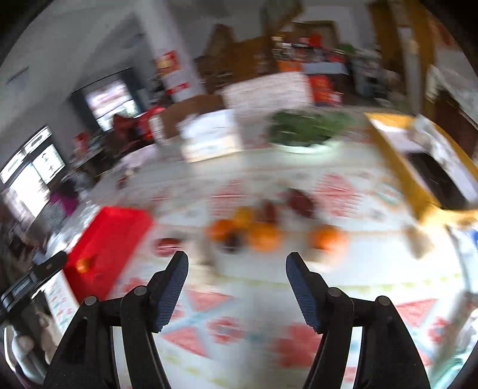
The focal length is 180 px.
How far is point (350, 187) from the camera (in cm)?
24.0
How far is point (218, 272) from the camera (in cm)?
21.6
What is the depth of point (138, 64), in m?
4.48
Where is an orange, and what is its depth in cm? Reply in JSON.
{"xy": [221, 227], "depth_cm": 23.4}
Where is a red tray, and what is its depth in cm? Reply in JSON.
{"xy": [112, 237], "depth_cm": 34.8}
